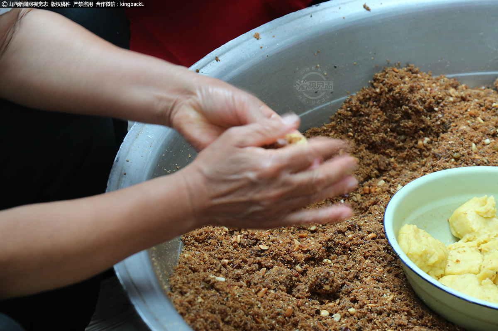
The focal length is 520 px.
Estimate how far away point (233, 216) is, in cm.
39.9
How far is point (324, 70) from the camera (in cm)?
66.6
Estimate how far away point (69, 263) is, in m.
0.38
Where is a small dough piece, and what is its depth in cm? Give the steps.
Position in the image: (423, 250)
Edges: (401, 227), (443, 274)
Size in the image = √((443 − 401)² + (274 − 227)²) = 63 px
Real size ≈ 5.8 cm
Depth = focal length × real size / size in the image = 520 × 5.8 / 63 = 47.9 cm
